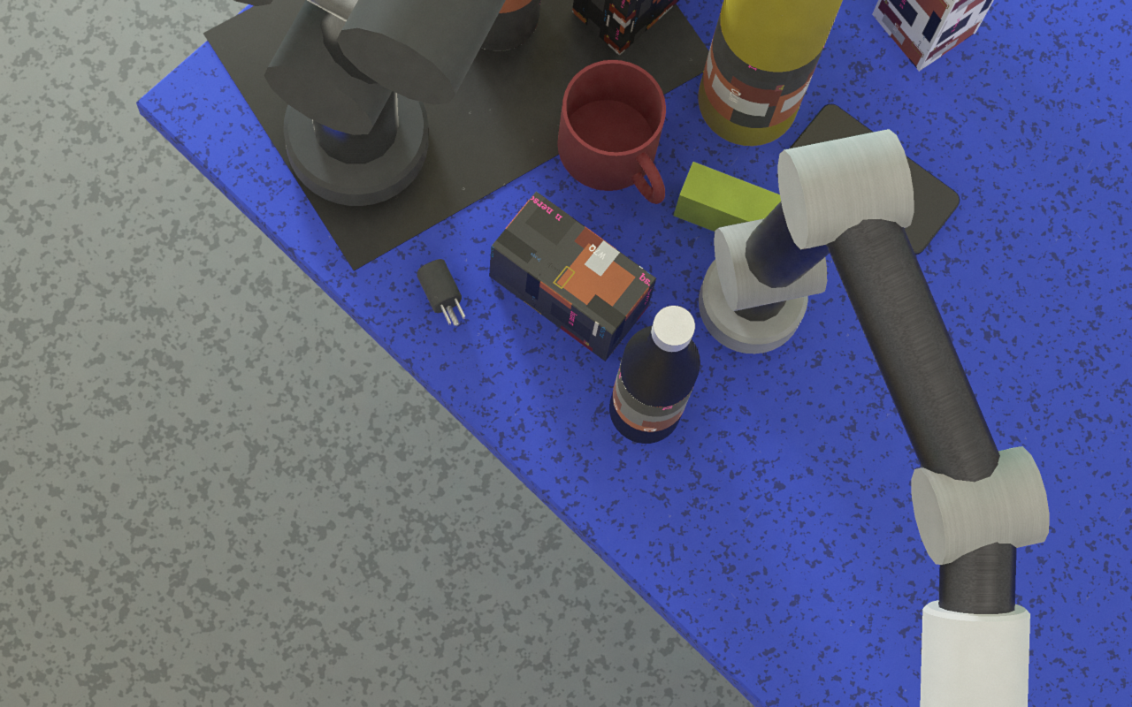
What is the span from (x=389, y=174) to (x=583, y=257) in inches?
7.27

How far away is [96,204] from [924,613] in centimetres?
136.5

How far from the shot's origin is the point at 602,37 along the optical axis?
1860 millimetres

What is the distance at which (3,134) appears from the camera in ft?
8.282

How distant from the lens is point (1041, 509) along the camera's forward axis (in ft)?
4.669

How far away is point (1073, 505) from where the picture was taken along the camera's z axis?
1769mm

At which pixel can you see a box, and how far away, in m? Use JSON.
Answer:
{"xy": [570, 276], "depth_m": 1.720}

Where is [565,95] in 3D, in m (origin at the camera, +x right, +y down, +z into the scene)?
(0.000, -0.213, 1.761)

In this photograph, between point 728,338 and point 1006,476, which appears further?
point 728,338

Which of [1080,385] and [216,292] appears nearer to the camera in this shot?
[1080,385]

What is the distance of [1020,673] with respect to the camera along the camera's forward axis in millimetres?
1433

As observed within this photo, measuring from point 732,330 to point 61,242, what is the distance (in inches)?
40.76

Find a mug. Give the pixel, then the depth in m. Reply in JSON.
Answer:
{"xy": [613, 128], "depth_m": 1.837}

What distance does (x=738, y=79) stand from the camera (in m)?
1.729

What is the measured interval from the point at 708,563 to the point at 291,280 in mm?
908

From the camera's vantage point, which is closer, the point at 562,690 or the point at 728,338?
the point at 728,338

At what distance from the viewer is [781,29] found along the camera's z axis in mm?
1623

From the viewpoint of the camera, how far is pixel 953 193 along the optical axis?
1.834m

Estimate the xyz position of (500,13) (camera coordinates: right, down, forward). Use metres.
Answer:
(-0.054, -0.283, 1.781)
